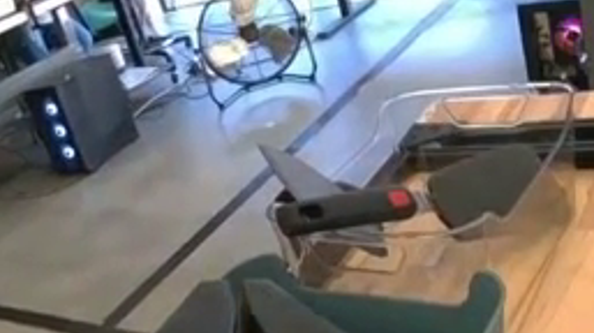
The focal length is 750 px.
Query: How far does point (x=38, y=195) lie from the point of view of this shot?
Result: 3740mm or so.
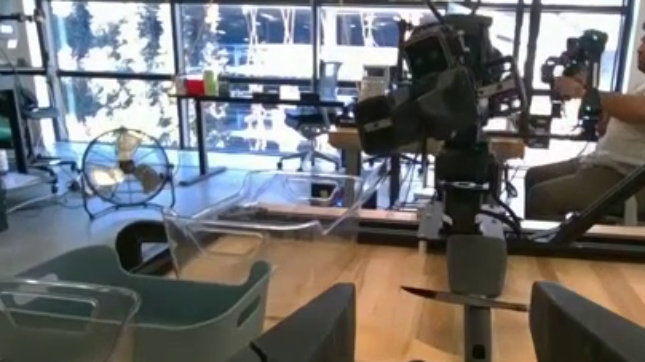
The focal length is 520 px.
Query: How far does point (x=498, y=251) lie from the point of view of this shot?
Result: 627mm or so.
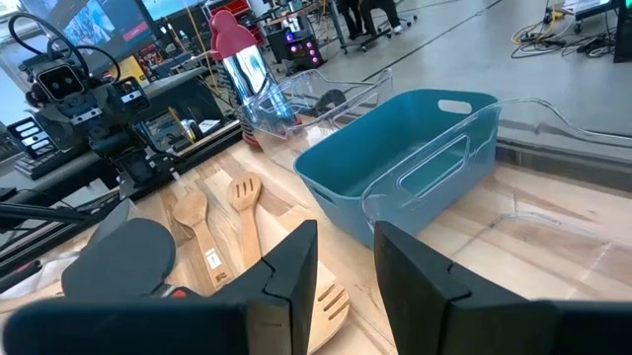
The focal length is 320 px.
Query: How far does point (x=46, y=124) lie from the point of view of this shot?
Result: 458mm or so.
